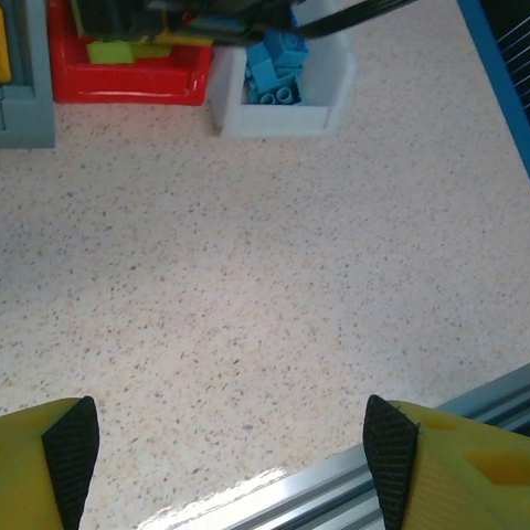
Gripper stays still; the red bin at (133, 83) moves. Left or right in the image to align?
right
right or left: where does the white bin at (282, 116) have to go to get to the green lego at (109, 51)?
left
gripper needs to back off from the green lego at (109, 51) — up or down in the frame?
down
